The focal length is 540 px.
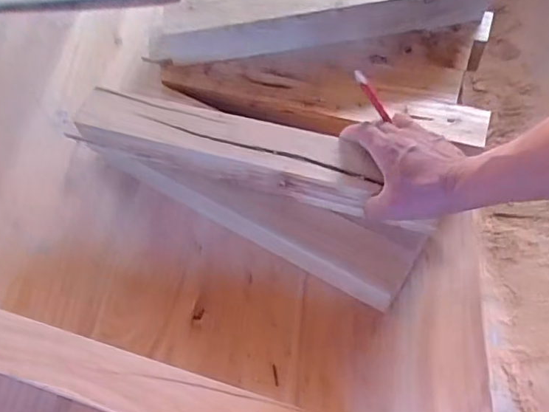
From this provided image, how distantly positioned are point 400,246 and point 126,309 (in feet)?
1.08

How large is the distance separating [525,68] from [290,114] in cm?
104.1

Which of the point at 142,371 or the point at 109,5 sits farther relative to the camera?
the point at 109,5

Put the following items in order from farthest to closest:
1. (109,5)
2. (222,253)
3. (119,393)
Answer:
(109,5), (222,253), (119,393)

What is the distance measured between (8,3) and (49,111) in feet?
0.91

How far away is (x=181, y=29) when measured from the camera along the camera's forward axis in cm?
68.5

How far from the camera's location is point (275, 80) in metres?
0.71

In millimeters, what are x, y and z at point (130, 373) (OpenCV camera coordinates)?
(-145, 169, 536)

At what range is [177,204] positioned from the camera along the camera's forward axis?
685 mm

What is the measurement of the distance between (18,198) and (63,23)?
0.34 m

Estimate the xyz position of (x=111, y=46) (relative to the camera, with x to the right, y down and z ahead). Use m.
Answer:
(-0.260, -0.256, 0.856)

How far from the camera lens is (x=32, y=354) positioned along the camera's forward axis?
0.55 metres

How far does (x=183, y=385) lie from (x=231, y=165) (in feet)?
0.78

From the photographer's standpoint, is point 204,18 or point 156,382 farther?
point 204,18

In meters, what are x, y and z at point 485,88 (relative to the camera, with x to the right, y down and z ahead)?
(0.558, -0.312, 1.424)

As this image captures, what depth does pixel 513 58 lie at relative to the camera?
4.826ft

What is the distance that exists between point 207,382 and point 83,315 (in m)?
0.20

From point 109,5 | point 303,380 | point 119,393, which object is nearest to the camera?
point 119,393

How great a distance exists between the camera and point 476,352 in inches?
22.84

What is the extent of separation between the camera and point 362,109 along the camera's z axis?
670 mm

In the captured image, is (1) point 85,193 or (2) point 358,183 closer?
(2) point 358,183

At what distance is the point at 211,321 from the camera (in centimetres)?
61.9

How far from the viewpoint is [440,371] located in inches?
22.50
